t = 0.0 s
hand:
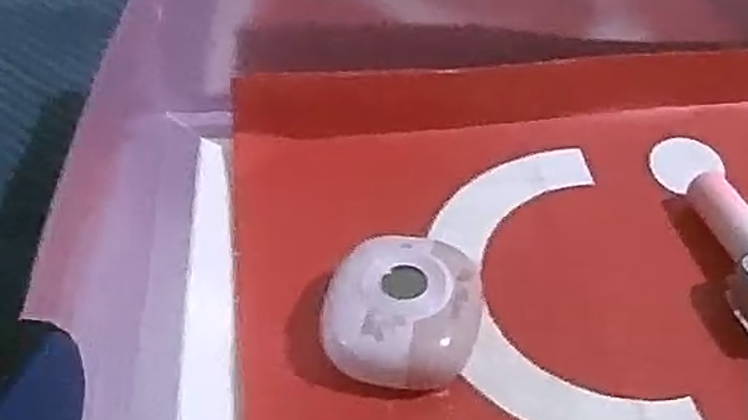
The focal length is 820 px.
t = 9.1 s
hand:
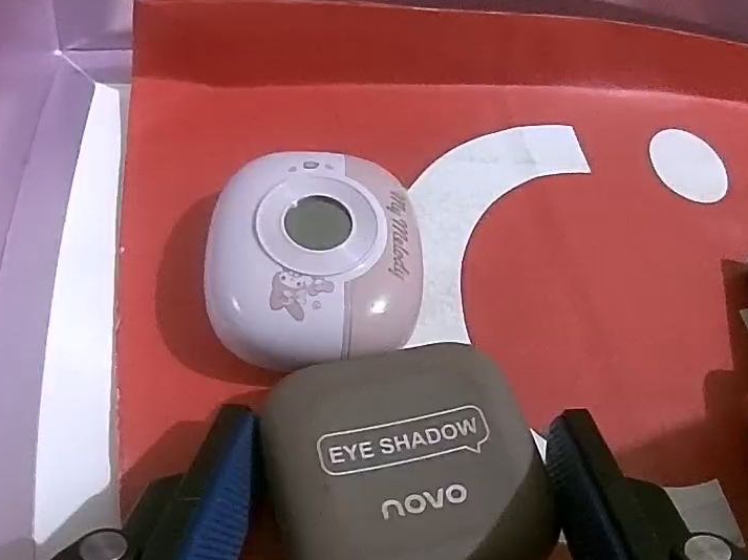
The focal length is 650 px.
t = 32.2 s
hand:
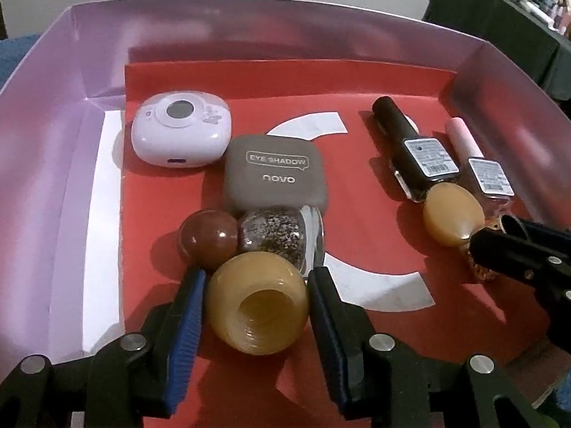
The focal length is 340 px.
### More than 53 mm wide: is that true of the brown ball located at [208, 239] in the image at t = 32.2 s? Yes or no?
No.

